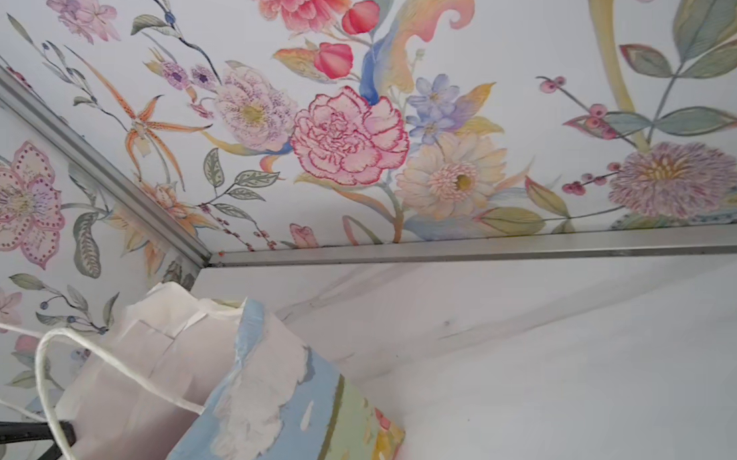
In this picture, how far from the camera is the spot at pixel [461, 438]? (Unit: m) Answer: Roughly 0.434 m from the viewpoint.
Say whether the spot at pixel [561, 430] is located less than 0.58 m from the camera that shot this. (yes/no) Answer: yes
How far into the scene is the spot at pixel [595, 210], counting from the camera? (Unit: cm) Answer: 50.8 cm from the camera.
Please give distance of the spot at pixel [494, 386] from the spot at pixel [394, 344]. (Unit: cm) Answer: About 11.9 cm.
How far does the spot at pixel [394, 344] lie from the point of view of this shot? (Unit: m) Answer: Somewhere near 0.527 m.
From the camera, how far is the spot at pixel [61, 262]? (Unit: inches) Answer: 25.8 in.
